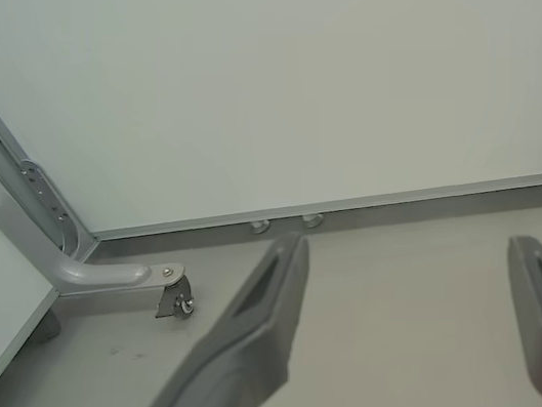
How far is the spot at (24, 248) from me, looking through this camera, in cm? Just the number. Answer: 82.4
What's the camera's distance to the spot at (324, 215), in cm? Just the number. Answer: 92.2
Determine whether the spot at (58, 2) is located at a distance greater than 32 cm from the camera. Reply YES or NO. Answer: YES
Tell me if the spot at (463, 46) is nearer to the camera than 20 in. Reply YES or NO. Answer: NO
